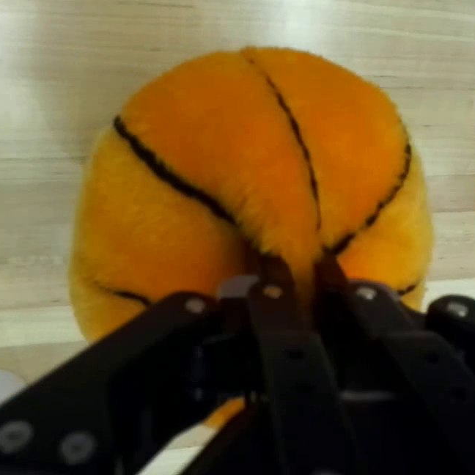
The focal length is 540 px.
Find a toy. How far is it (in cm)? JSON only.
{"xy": [255, 158], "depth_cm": 15.1}
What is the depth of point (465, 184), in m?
0.336
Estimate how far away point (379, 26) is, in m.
0.277
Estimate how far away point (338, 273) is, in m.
0.141
